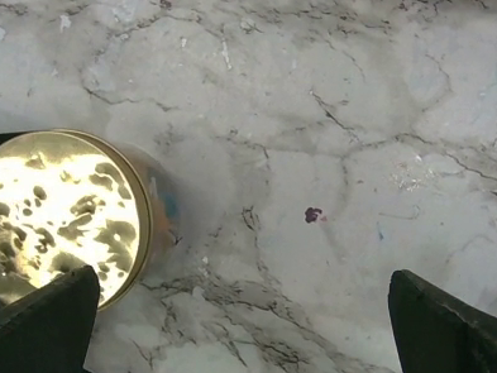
How far must you still advance to be level with the round gold lid in inches?

Approx. 2.3 in

Gripper needs to go left or right to reach the round gold lid?

Left

